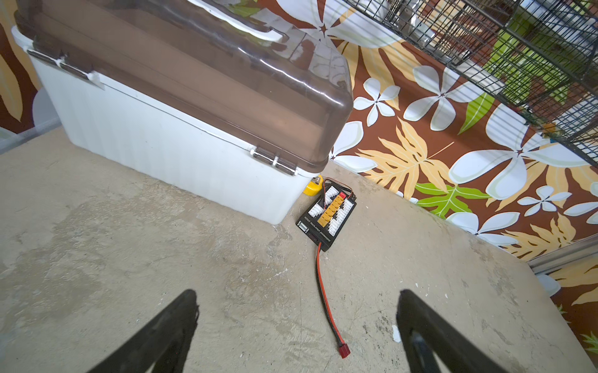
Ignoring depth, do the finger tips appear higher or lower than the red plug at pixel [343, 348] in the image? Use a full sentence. The finger tips are higher in the image.
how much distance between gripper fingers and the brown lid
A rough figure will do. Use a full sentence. The straight-line distance between the gripper tips and the brown lid is 0.18m.
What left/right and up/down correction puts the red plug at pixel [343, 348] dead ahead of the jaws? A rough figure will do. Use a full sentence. You point straight at the red plug at pixel [343, 348] after moving 0.06m right and 0.20m down.
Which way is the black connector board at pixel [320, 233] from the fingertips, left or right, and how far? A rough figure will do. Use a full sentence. The side-to-side move that centers the gripper on the black connector board is 0.04m right.
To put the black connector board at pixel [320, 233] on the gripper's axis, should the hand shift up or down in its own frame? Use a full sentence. In the gripper frame, pointing straight at the black connector board at pixel [320, 233] requires the gripper to move down.
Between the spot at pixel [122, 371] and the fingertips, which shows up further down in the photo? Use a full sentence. In the photo, the spot at pixel [122, 371] appears further down.
